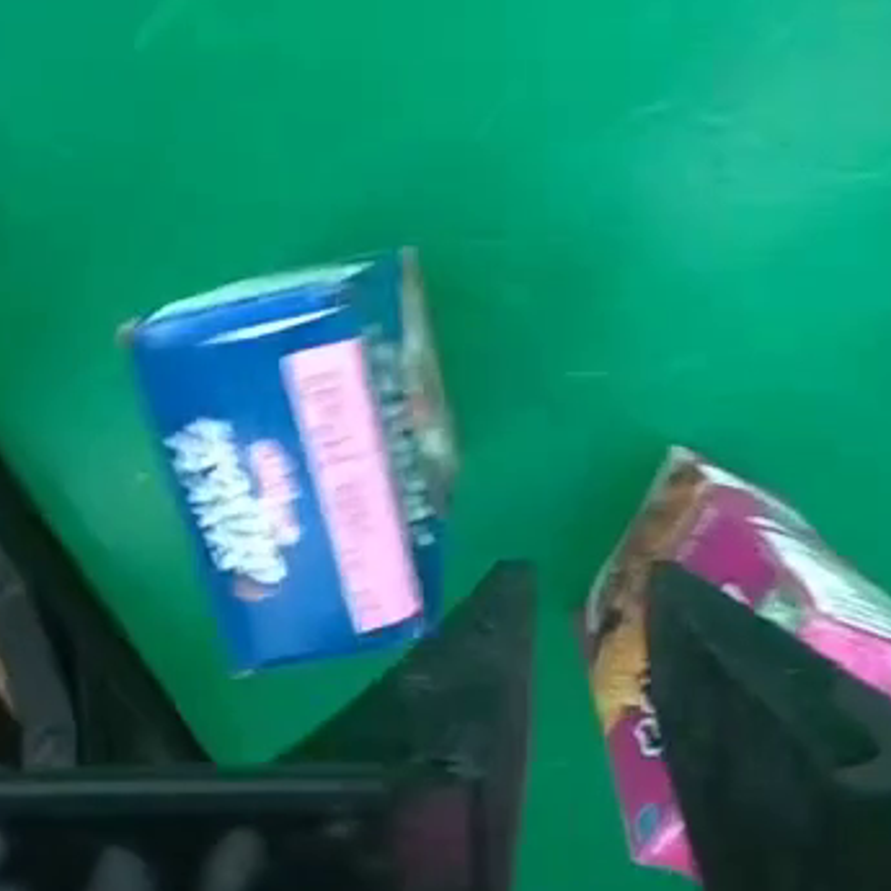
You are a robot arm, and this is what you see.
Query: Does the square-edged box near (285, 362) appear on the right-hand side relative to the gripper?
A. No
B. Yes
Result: A
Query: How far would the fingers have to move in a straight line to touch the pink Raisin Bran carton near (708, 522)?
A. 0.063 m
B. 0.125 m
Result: B
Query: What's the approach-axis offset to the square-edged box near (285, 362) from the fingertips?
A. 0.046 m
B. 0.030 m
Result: A
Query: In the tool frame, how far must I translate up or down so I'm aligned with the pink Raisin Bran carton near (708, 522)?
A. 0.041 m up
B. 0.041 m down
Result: B
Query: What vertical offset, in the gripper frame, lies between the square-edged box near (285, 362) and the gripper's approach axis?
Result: 0.020 m up
